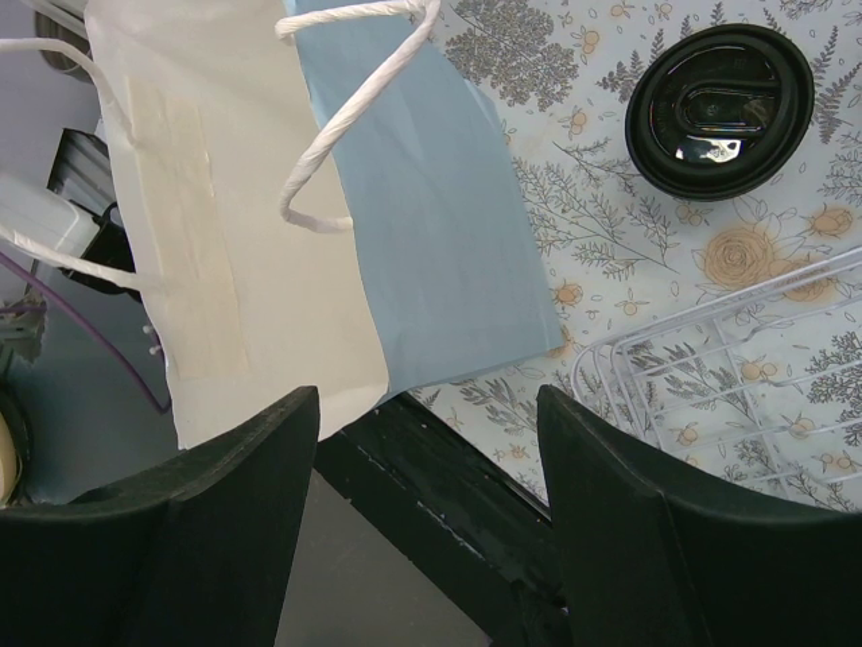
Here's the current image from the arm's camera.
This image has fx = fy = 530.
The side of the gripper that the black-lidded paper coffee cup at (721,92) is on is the right.
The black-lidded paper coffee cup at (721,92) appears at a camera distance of 11 inches.
